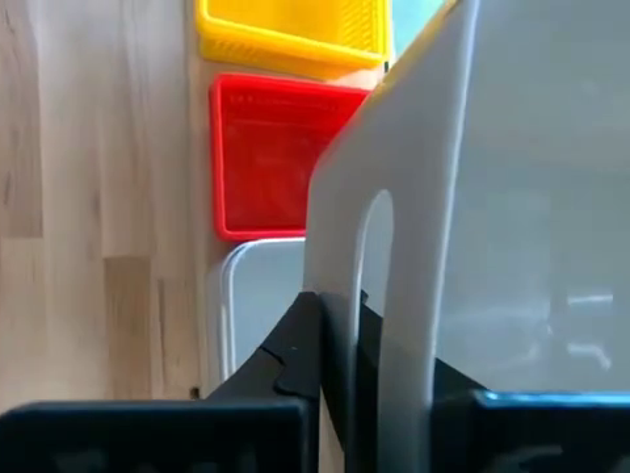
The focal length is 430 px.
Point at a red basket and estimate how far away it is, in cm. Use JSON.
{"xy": [278, 117], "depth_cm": 41.8}
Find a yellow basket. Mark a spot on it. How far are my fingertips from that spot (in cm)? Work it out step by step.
Where the fingertips would meet: at (324, 310), depth ≈ 10.9 cm
Yellow basket: at (257, 34), depth ≈ 35.9 cm
Ahead = object depth − fingertip depth = 35.9 − 10.9 = 25.0 cm
Right of the fingertips ≈ -3.2 cm
Down from the fingertips ≈ -19.0 cm
Distance = √(ahead² + right² + down²) = √(25.0² + (-3.2)² + (-19.0)²) = 31.6 cm
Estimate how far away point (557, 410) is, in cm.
3.5
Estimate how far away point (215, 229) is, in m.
0.392
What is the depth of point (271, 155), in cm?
41.9
